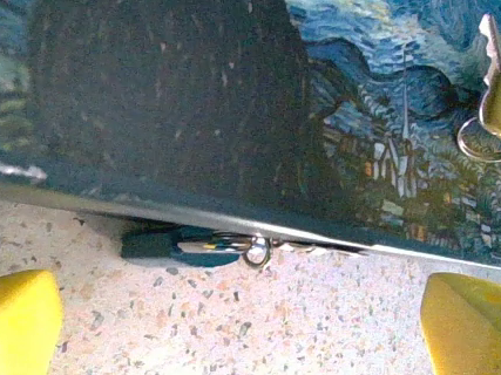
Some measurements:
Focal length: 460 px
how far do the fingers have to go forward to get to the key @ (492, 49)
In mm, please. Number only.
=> 38
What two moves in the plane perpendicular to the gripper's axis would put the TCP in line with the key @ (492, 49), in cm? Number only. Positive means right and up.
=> (6.0, 4.0)
